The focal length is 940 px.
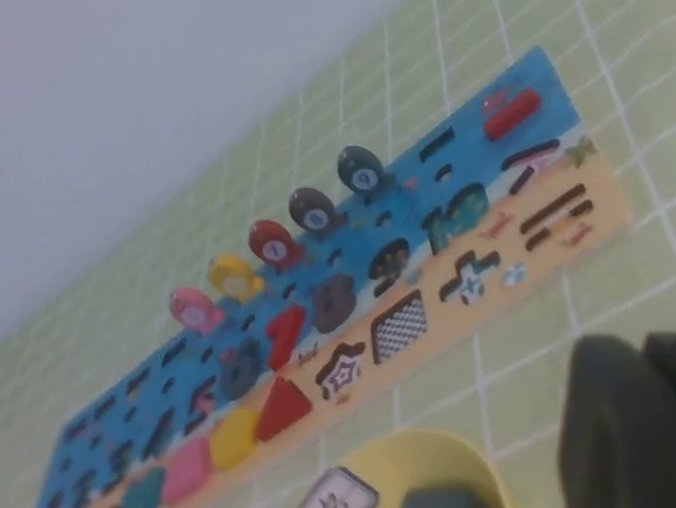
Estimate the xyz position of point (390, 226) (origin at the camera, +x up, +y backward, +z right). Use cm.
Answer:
(1.6, -54.2, 3.0)

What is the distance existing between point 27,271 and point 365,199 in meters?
0.513

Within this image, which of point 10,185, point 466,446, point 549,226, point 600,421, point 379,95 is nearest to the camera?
point 600,421

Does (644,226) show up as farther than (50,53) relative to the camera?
No

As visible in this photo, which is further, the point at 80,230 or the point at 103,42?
the point at 80,230

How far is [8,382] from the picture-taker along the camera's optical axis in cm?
92.6

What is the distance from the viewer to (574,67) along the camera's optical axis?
1.679ft

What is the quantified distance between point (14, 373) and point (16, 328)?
0.098 meters

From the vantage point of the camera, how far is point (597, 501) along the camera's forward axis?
0.348 ft

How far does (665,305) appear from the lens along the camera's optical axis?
1.199ft

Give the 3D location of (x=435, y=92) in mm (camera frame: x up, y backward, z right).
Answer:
(106, -615, 64)

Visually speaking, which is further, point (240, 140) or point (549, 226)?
point (240, 140)

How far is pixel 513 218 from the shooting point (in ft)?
1.514

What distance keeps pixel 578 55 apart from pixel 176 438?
32.8cm

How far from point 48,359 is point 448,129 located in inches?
19.44

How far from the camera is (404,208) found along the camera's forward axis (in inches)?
21.36

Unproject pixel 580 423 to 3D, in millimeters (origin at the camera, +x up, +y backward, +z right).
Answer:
(-20, -114, 28)

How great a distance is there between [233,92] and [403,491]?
532 mm

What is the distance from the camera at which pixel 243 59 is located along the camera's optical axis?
0.805 m

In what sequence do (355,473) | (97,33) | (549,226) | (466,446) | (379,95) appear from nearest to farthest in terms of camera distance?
(466,446), (355,473), (549,226), (379,95), (97,33)

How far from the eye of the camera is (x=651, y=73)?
458 mm

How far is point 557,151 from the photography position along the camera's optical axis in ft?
1.541

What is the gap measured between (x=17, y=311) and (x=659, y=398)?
0.977 m
